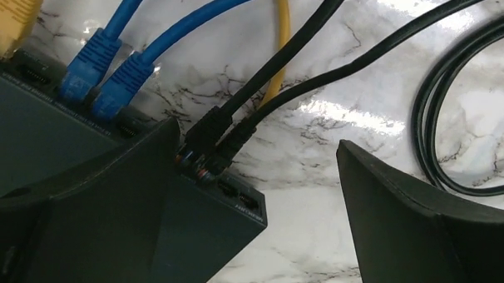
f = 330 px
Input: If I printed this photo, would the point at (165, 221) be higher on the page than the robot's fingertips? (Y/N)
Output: N
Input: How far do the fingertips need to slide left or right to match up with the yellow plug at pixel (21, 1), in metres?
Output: 0.086 m to the left
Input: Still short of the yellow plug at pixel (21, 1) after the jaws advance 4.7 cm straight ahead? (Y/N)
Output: N
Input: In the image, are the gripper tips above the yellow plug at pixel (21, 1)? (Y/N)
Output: N
